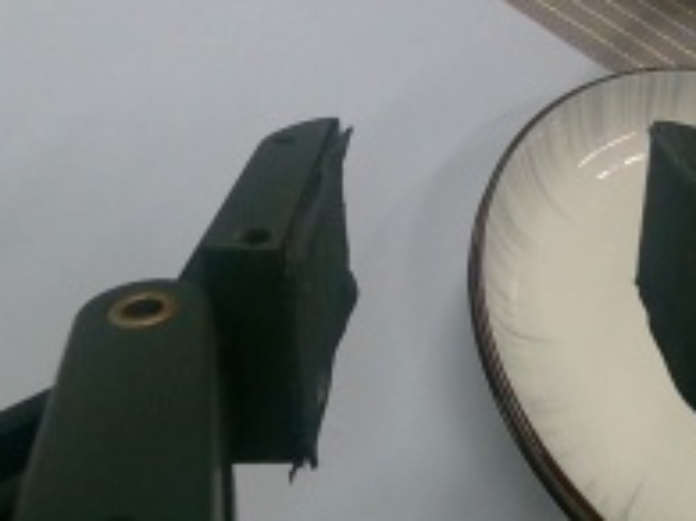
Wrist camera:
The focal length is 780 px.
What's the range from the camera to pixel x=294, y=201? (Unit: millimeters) approx. 88 millimeters
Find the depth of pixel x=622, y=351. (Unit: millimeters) approx. 225 millimeters
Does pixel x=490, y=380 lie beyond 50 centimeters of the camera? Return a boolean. false
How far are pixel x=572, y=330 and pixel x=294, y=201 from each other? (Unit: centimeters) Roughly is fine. approx. 16 centimeters
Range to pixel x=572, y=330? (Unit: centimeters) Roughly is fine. approx. 22 centimeters
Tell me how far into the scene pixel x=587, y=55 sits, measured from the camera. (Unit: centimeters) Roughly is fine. approx. 31 centimeters
